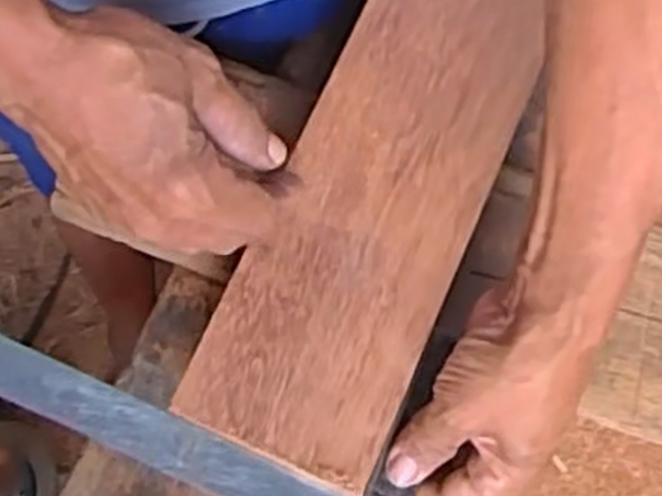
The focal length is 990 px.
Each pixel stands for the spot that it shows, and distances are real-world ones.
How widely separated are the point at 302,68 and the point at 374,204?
0.182 meters

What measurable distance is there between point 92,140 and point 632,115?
225 mm

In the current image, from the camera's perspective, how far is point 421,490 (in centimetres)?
49.8

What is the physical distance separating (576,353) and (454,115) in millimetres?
167

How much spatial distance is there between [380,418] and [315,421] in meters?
0.033

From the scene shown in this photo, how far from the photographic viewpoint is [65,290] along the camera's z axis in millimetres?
1215

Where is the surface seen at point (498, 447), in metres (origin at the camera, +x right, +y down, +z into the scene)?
(0.081, 0.097, 0.475)

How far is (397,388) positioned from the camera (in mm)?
494

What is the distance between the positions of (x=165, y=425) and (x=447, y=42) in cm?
26.7

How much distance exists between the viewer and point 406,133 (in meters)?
0.550

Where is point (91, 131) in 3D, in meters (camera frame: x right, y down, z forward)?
(-0.101, -0.048, 0.419)

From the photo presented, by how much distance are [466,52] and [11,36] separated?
0.266 metres

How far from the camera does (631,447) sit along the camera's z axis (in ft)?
2.514

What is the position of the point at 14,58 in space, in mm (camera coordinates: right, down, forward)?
(-129, -76, 407)

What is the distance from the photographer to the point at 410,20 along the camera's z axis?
577 millimetres

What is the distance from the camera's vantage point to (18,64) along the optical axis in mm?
408

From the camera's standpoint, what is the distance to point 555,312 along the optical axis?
0.448 meters

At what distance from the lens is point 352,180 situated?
1.761ft
